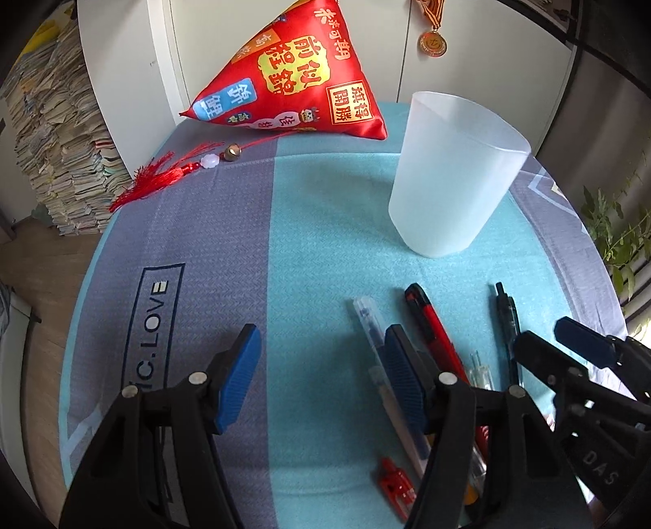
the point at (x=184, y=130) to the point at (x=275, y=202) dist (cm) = 24
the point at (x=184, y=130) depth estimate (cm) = 28
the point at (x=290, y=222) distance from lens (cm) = 18
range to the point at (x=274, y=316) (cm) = 14
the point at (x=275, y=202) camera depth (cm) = 19
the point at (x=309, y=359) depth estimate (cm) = 13
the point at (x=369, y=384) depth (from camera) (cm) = 12
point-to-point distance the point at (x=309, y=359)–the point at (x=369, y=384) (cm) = 4
